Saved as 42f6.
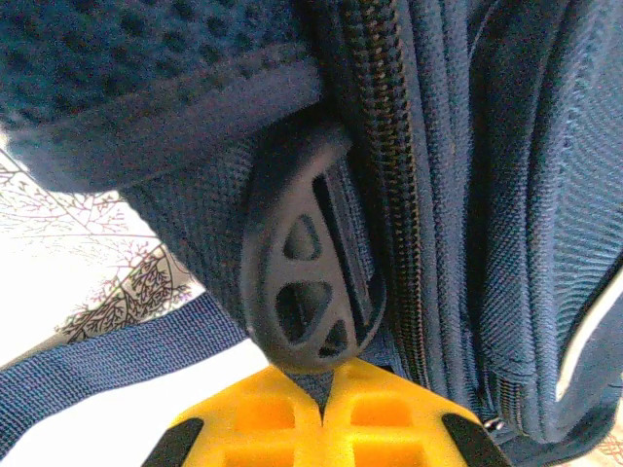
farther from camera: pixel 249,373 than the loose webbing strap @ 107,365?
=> yes
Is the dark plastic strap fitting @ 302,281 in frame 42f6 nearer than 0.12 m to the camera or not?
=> yes
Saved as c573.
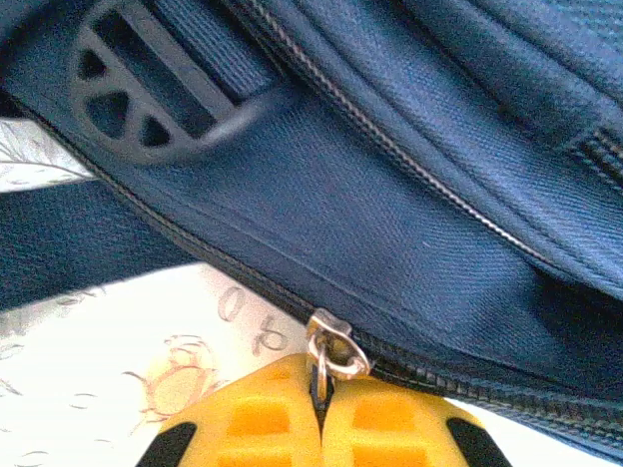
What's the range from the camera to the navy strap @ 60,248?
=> 0.088 m, roughly.
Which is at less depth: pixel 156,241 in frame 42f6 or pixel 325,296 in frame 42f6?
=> The closer one is pixel 325,296 in frame 42f6.
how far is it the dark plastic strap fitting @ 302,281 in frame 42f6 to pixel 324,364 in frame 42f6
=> I get 0.018 m.
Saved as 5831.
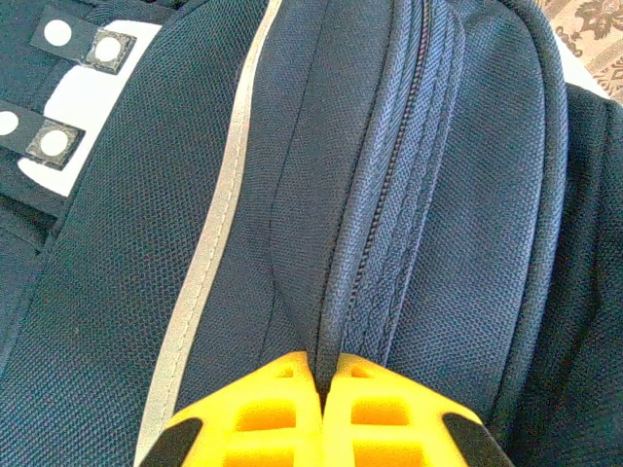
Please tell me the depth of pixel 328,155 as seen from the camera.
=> Somewhere near 0.089 m.
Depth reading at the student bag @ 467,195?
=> Roughly 0.098 m.
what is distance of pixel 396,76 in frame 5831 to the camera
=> It's 0.083 m away.
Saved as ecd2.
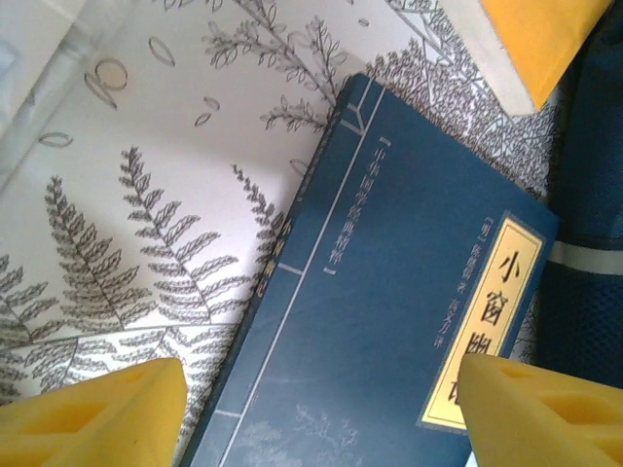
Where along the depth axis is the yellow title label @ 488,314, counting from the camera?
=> Approximately 0.162 m.
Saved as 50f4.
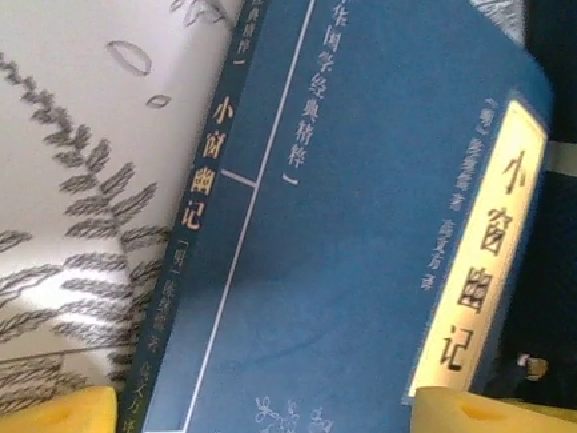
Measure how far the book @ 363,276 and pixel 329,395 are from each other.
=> Roughly 0.030 m in a straight line.
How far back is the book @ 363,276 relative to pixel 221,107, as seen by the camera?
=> 0.028 m more distance.
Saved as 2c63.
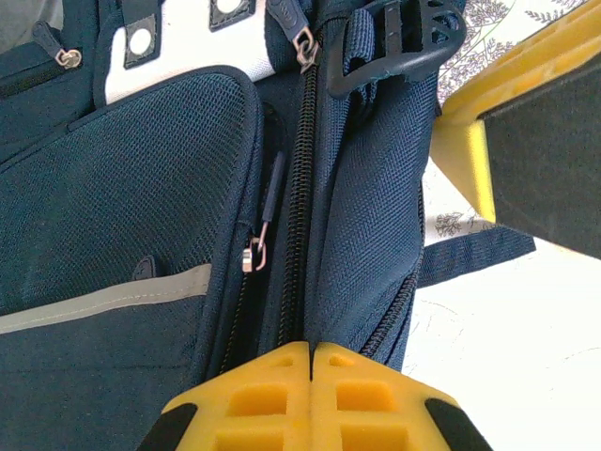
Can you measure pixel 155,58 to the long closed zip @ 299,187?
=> Roughly 0.132 m in a straight line.
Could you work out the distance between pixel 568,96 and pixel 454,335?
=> approx 0.213 m
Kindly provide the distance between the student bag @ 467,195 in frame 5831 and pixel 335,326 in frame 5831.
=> Estimated: 0.050 m.
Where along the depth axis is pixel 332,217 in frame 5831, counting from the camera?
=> Looks like 0.084 m.
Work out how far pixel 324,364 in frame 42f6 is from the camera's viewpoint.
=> Roughly 0.068 m.
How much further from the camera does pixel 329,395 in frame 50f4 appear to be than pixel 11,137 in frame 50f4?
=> Pixel 329,395 in frame 50f4 sits 0.046 m further back.
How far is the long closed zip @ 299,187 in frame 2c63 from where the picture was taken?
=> I'd say 0.116 m.
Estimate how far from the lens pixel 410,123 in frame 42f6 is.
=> That's 0.066 m.
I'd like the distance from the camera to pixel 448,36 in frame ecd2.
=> Pixel 448,36 in frame ecd2 sits about 0.144 m away.
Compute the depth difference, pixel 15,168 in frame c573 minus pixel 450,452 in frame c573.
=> Estimated 0.036 m.
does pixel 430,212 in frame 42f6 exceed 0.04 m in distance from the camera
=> yes
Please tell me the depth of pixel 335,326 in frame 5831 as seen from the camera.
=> Roughly 0.080 m from the viewpoint.
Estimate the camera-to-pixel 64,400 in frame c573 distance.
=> Close to 0.089 m.
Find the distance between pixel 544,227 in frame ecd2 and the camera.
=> The depth is 0.171 m.
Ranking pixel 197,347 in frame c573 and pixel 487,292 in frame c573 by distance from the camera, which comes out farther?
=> The more distant is pixel 197,347 in frame c573.
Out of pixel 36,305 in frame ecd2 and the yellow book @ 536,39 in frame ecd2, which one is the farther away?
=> The yellow book @ 536,39 in frame ecd2 is farther.
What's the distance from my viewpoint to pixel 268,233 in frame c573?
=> It's about 0.074 m away.
